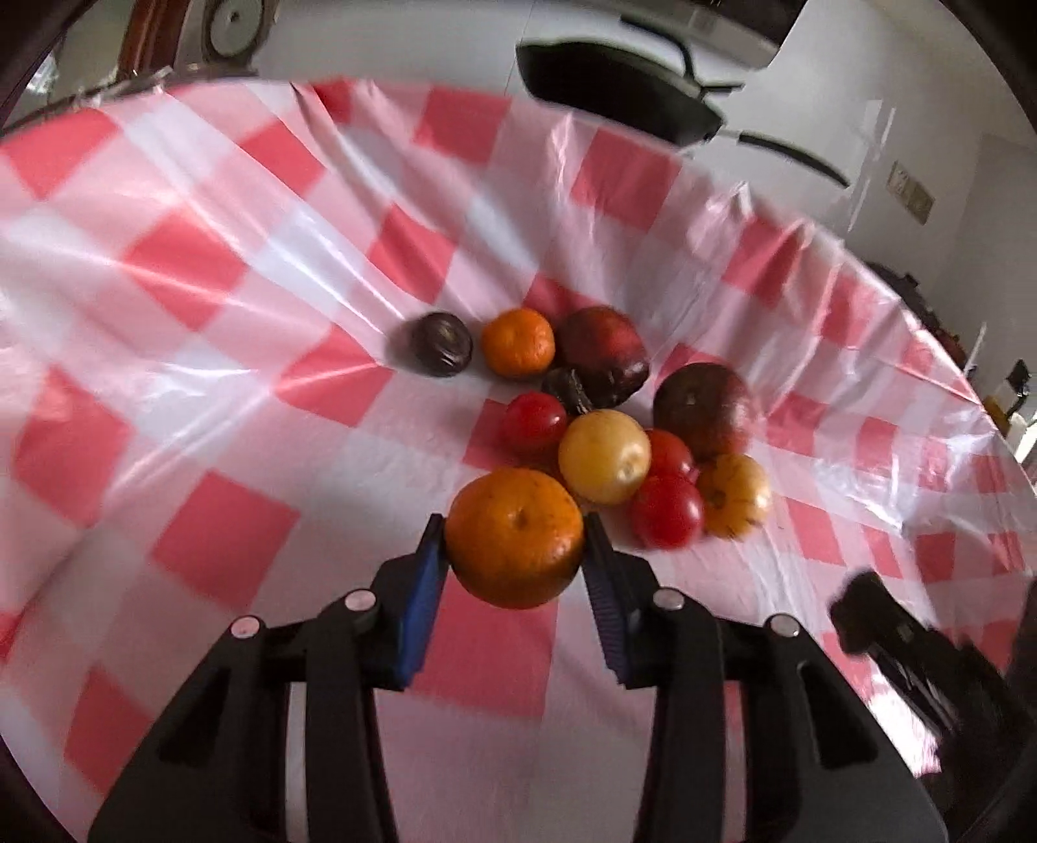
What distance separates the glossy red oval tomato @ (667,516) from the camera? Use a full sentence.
The glossy red oval tomato @ (667,516) sits 17.2 cm from the camera.

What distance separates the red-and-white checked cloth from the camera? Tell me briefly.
The red-and-white checked cloth sits 15.7 cm from the camera.

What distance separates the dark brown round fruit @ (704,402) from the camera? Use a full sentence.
The dark brown round fruit @ (704,402) sits 20.4 cm from the camera.

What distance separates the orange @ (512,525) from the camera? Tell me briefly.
The orange @ (512,525) sits 10.6 cm from the camera.

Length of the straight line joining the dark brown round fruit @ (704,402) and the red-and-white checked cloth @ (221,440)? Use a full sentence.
The distance of the dark brown round fruit @ (704,402) from the red-and-white checked cloth @ (221,440) is about 25.4 cm.

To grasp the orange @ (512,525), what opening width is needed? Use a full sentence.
A grasp on the orange @ (512,525) requires a jaw opening of about 3.9 cm.

